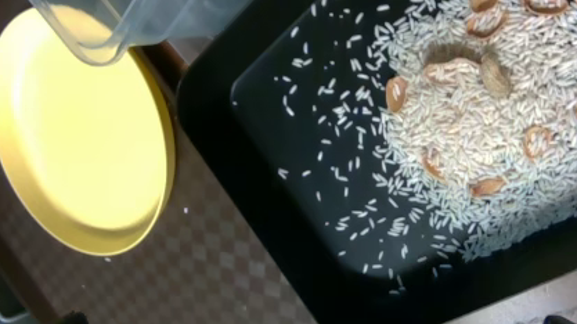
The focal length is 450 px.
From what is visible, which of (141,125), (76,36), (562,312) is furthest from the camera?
(141,125)

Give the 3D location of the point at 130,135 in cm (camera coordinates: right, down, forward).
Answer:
(-11.5, -1.9, 33.5)

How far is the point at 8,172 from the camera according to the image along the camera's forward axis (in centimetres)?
38.6

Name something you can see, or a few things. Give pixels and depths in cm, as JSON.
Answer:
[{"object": "rice scraps", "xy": [520, 122], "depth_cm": 21.3}]

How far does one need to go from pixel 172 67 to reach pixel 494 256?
230 millimetres

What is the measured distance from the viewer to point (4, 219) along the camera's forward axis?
0.441 meters

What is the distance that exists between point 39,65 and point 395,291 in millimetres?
316

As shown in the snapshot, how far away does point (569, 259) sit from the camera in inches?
7.84

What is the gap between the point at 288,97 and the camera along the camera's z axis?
270 millimetres

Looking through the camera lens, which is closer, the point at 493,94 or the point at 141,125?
the point at 493,94

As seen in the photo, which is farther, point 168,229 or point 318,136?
point 168,229

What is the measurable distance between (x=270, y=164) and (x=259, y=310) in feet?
0.367

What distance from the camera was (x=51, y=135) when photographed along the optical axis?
1.234ft

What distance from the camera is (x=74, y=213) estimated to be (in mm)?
385

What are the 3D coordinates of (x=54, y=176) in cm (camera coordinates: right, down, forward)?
(-19.7, 1.3, 38.7)

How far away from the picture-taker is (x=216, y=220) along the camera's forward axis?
318mm

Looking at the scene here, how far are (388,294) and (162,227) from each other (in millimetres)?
177

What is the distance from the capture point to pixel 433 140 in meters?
0.234
